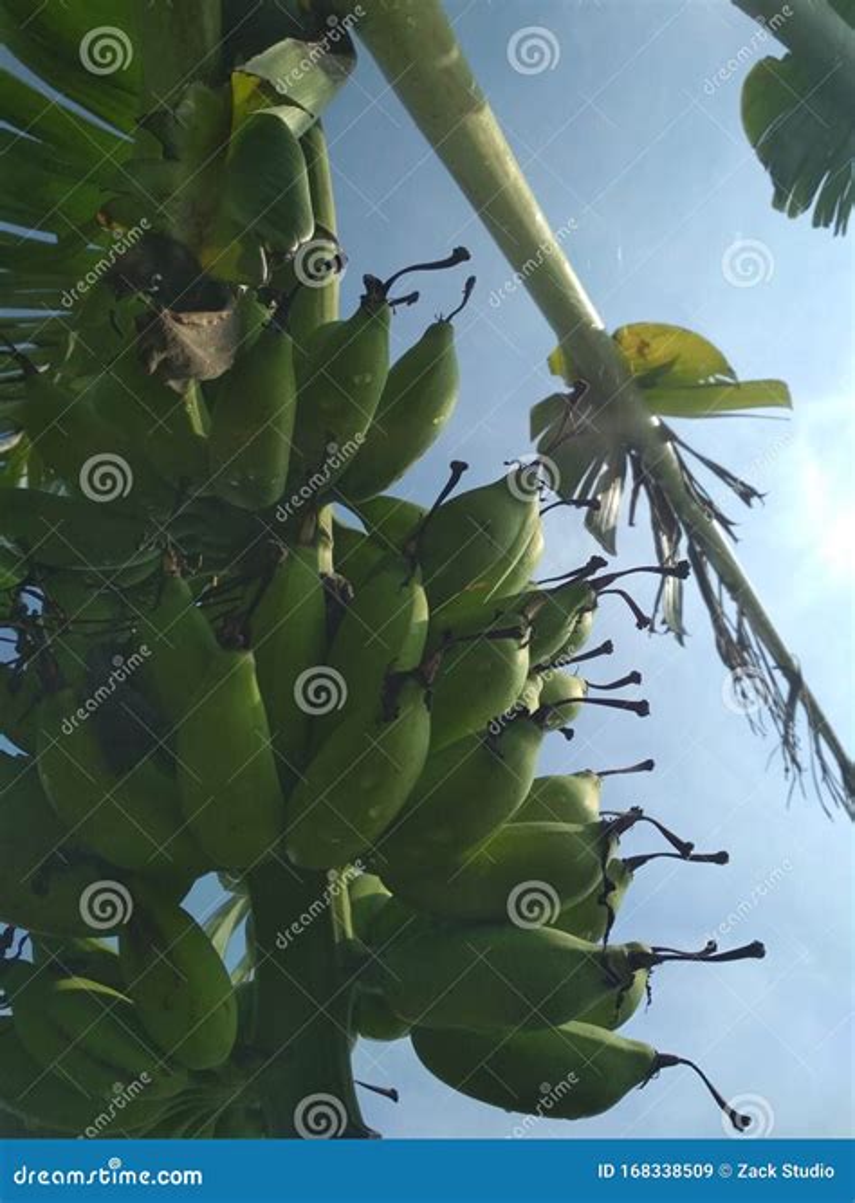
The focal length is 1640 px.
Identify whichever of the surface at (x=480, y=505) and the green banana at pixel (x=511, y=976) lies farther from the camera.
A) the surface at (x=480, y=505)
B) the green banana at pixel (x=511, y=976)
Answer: A
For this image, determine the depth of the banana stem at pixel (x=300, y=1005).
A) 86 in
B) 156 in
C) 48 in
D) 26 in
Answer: D
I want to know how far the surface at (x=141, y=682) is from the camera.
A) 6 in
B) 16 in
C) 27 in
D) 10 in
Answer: C
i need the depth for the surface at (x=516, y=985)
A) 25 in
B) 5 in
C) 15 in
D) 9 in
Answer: A
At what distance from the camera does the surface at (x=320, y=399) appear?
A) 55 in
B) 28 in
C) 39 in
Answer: B
